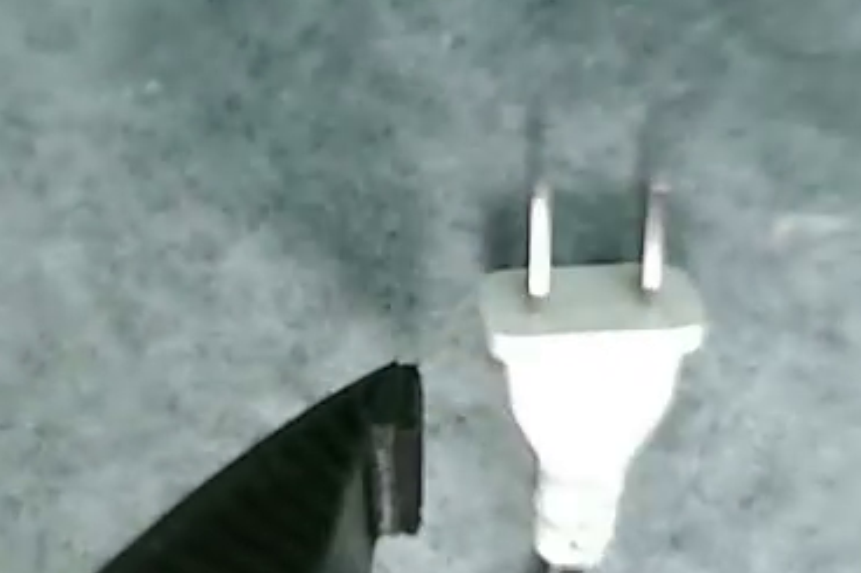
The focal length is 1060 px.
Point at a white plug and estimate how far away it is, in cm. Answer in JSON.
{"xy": [590, 340], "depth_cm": 12.1}
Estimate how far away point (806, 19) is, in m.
0.122
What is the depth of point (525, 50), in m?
0.121
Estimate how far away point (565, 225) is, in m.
0.129
